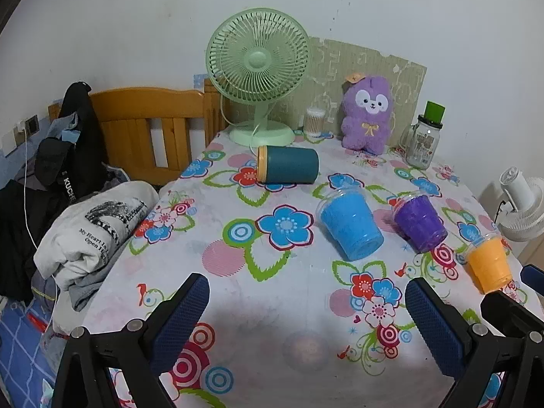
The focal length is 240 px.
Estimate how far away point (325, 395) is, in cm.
16.5
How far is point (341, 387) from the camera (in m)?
0.173
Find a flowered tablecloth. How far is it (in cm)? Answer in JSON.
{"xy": [288, 328], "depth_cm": 22.0}
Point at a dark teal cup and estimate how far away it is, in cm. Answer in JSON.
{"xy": [289, 165], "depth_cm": 40.7}
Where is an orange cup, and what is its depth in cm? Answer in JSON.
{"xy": [489, 264], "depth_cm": 26.3}
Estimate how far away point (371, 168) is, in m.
0.546
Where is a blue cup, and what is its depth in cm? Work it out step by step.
Location: (350, 223)
Endpoints: (329, 235), (372, 214)
Size in the image = sqrt((372 - 329)**2 + (235 - 214)**2) = 48 px
Physical size ~ 6.3 cm
Distance = focal length * physical size / size in the image = 240 * 6.3 / 48 = 31.5 cm
